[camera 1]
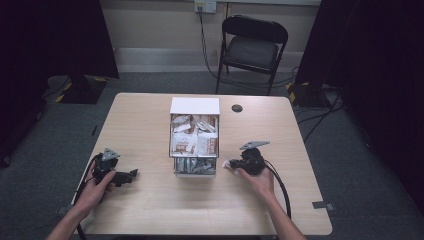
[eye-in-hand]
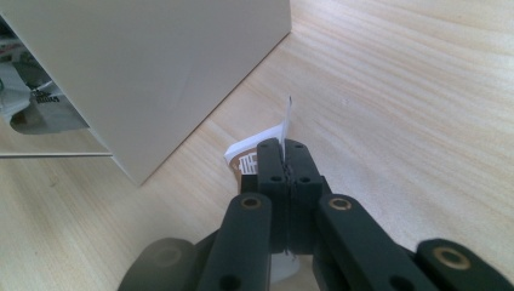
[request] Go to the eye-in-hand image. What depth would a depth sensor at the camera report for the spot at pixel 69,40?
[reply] 75 mm
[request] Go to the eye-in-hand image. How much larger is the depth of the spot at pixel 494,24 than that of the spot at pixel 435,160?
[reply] 25 mm
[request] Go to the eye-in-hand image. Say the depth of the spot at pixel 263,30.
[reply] 142 mm
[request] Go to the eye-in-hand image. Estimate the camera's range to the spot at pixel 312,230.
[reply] 78 mm
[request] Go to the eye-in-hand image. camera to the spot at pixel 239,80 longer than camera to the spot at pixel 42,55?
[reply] yes
